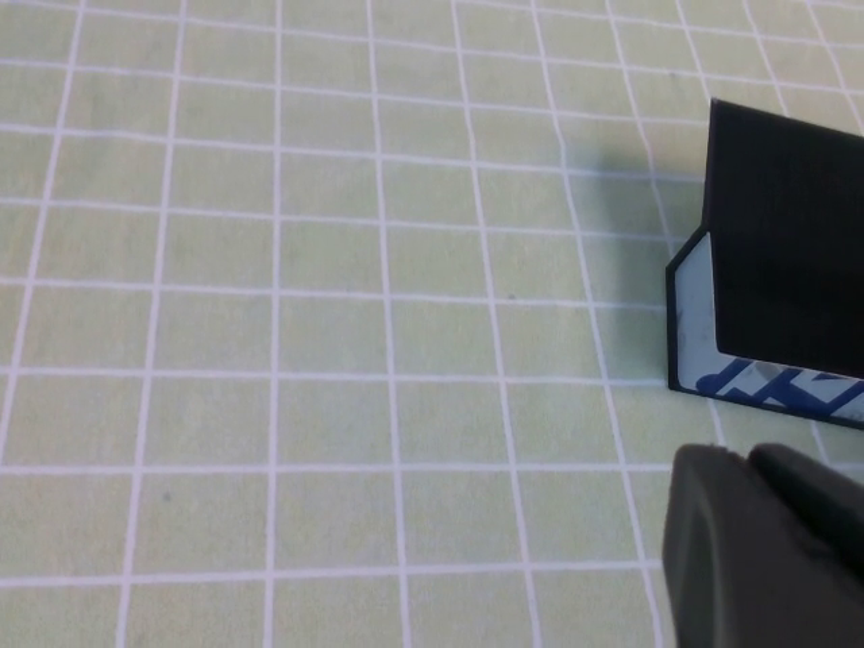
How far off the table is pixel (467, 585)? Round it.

0 cm

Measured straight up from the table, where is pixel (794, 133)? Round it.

5 cm

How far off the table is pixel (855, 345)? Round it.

4 cm

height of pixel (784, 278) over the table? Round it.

4 cm

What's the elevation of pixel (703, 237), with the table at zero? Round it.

3 cm

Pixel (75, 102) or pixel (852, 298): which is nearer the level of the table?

pixel (75, 102)

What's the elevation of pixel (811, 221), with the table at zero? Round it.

5 cm

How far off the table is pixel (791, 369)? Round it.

4 cm

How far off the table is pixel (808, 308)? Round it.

4 cm

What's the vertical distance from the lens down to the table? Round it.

31 cm

